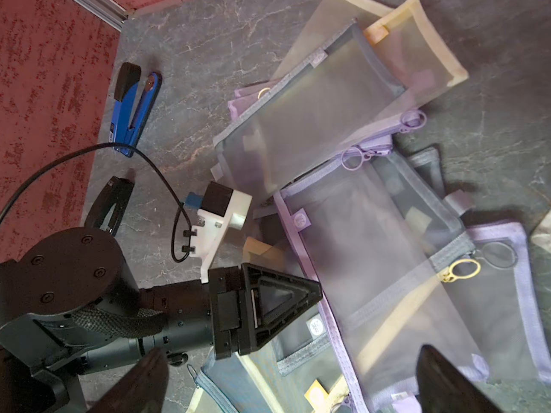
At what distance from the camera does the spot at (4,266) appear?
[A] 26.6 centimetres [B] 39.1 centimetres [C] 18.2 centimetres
C

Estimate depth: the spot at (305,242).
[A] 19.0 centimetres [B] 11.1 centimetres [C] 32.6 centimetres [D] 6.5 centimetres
C

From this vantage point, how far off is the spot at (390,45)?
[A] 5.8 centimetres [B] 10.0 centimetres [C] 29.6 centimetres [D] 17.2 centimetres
C

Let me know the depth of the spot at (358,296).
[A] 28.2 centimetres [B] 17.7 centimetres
A

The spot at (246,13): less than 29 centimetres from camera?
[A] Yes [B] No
B

